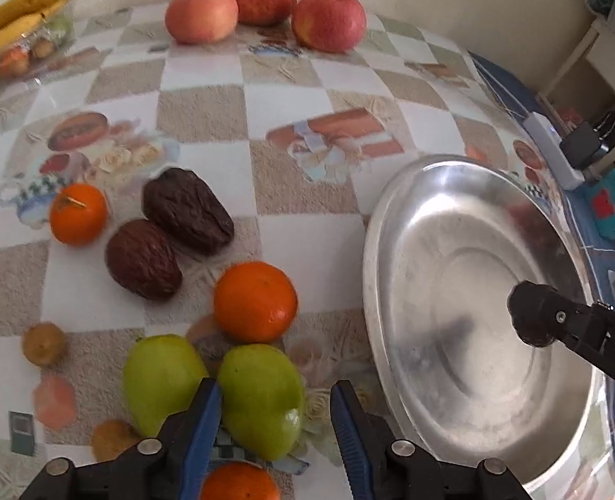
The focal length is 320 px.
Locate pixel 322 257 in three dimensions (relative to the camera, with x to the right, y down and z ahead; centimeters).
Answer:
(0.9, 0.4, 18.7)

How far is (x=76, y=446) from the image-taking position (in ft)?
0.349

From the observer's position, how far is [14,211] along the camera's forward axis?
15.1cm

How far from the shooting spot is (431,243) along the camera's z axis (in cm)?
21.0

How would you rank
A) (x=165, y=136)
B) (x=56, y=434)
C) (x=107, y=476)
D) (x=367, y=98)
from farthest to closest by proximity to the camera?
(x=367, y=98)
(x=165, y=136)
(x=56, y=434)
(x=107, y=476)

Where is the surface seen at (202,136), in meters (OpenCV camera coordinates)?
(-0.070, -0.081, 0.204)

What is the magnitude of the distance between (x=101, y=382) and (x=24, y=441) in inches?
2.60

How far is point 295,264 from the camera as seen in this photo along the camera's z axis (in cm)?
18.0

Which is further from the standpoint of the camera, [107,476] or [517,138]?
[517,138]

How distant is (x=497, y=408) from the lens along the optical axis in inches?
6.74

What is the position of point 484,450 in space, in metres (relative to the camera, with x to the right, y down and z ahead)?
(0.120, 0.122, 0.153)

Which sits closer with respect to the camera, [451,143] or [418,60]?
[451,143]

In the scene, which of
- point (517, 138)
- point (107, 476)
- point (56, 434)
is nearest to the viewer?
point (107, 476)

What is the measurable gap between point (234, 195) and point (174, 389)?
121 mm

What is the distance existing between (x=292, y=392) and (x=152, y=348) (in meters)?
0.061

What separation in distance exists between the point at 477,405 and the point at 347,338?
4.08 inches

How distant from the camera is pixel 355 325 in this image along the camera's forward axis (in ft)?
0.566

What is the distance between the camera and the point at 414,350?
17.4 centimetres

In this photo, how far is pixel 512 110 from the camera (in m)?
0.375

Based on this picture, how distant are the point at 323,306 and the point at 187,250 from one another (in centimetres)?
8.2

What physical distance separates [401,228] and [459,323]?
7.3 cm

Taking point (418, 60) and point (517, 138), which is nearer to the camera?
point (517, 138)

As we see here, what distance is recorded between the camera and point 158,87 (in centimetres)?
21.6
